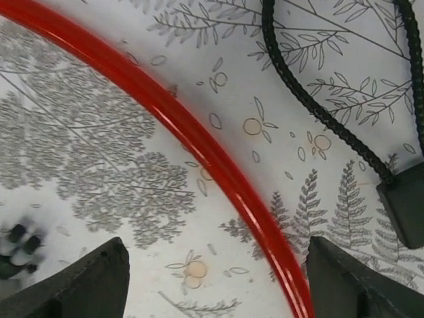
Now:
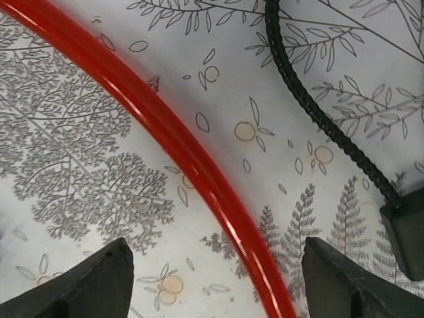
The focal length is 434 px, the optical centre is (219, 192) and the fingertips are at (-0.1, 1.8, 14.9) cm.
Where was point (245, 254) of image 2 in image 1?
[260, 237]
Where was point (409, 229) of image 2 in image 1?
[402, 201]
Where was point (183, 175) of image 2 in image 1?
[201, 168]
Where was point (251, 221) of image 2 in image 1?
[263, 206]
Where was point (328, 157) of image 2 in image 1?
[326, 144]
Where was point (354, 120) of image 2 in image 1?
[346, 110]
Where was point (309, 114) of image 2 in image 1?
[306, 106]
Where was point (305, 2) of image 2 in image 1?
[295, 13]
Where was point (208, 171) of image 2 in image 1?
[222, 163]
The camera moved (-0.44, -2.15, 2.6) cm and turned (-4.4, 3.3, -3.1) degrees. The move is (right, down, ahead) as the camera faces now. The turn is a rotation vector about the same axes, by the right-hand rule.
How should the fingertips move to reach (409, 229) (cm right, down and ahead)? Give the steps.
In image 1: (402, 201)
Lens distortion: small
Without the rotation = (402, 201) rotated by (4.4, -3.3, 3.1) degrees = (373, 177)
Parallax in y = 177 - 229 = -52 px
Pixels from centre = 177 - 192 = -15 px
Depth = (focal length * move down - pixels from centre * move ahead) / parallax = (434 * (-2.15) - (-15) * 2.6) / (-52) = (-933.1 - (-39)) / (-52) = -894.1 / (-52) = 17.2 cm
Right of the camera = (x - centre x) * depth / focal length = (409 - 219) * 17.2 / 434 = 7.5 cm
Down from the camera = (y - centre y) * depth / focal length = (229 - 192) * 17.2 / 434 = 1.5 cm
From the fingertips = (right, down, depth) - fingertips = (7.5, 1.5, 17.2) - (-0.1, 1.8, 14.9) = (7.6, -0.3, 2.3) cm
Would closing now pinch that exact spot? no
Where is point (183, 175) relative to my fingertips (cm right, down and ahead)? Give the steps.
In image 1: (201, 168)
Lens distortion: small
Without the rotation = (201, 168) rotated by (4.4, -3.3, 3.1) degrees = (178, 133)
Parallax in y = 133 - 175 = -42 px
Pixels from centre = 133 - 192 = -59 px
Depth = (focal length * move down - pixels from centre * move ahead) / parallax = (434 * (-2.15) - (-59) * 2.6) / (-42) = (-933.1 - (-153.4)) / (-42) = -779.7 / (-42) = 18.6 cm
Right of the camera = (x - centre x) * depth / focal length = (183 - 219) * 18.6 / 434 = -1.5 cm
Down from the camera = (y - centre y) * depth / focal length = (175 - 192) * 18.6 / 434 = -0.7 cm
From the fingertips = (right, down, depth) - fingertips = (-1.5, -0.7, 18.6) - (-0.1, 1.8, 14.9) = (-1.4, -2.5, 3.7) cm
Would closing now pinch that exact spot? no
